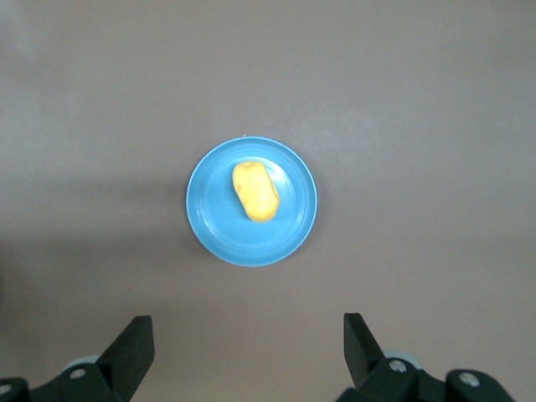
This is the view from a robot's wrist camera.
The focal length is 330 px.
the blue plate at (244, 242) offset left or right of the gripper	1 in left
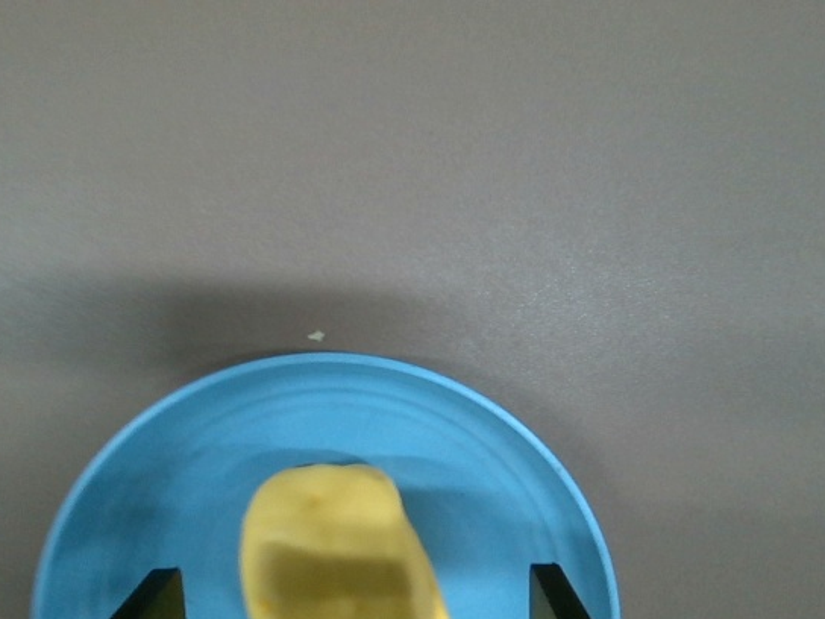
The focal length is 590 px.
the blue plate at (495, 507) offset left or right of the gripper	2 in right
